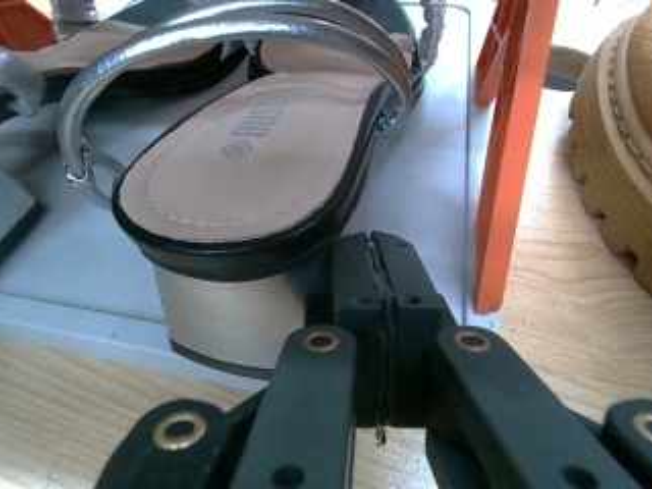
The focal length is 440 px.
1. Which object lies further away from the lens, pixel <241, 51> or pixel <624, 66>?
That would be pixel <241, 51>.
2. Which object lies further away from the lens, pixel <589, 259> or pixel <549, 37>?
That would be pixel <589, 259>.
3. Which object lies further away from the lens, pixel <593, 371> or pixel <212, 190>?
That would be pixel <593, 371>.
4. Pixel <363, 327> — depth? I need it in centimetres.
7.5 centimetres from the camera.
